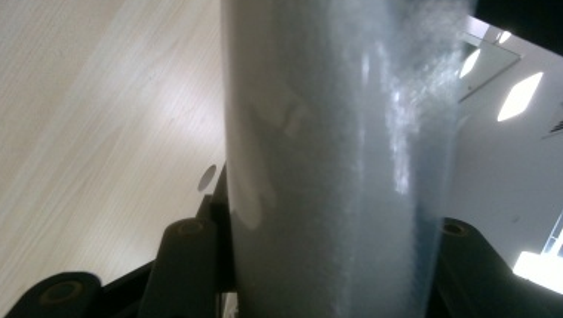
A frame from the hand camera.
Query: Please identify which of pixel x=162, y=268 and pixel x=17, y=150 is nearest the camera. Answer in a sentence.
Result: Pixel x=162, y=268 is the nearer one.
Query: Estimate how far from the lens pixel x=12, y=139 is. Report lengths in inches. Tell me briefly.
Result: Around 6.8 inches.
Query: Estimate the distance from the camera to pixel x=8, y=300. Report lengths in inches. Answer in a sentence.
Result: The camera is 9.2 inches from pixel x=8, y=300.
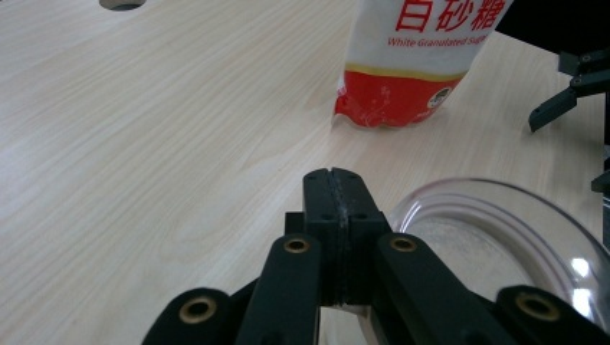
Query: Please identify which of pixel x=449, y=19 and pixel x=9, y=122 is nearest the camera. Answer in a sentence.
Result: Pixel x=449, y=19 is the nearer one.
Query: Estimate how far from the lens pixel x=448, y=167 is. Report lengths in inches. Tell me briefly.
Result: Around 10.2 inches.
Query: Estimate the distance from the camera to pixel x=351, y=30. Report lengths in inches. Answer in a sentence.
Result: The camera is 8.1 inches from pixel x=351, y=30.
